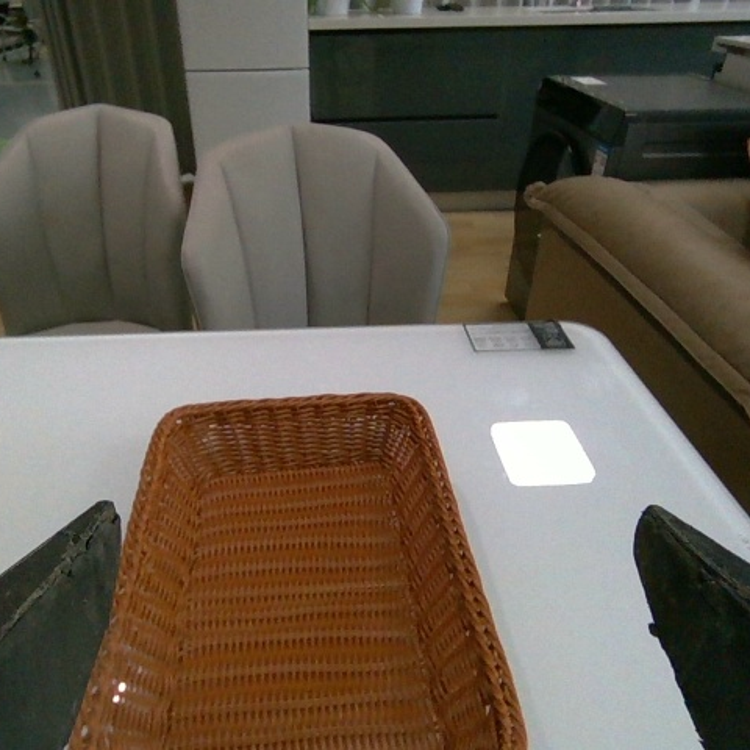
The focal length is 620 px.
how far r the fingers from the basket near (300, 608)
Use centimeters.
38.9 centimeters
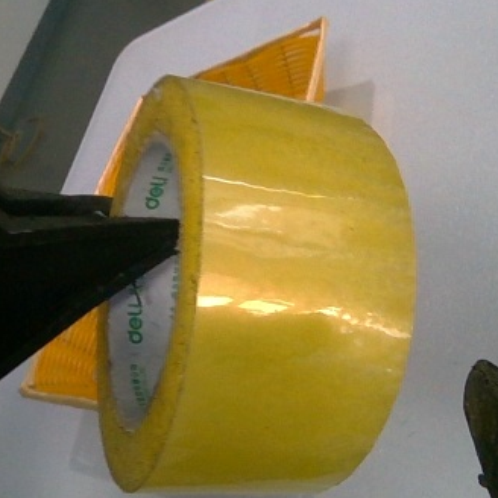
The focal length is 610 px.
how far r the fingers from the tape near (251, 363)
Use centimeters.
1.4 centimeters
